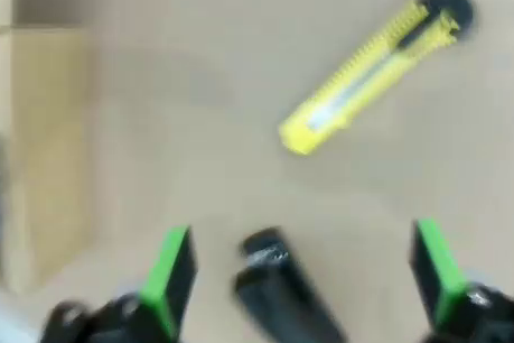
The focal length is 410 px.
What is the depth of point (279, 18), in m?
0.25
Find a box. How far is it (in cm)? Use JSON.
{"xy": [38, 139], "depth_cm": 23.9}
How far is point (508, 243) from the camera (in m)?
0.26
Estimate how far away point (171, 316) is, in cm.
9.4
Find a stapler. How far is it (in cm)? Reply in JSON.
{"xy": [287, 298], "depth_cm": 24.8}
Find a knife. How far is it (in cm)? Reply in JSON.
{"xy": [374, 73], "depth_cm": 24.7}
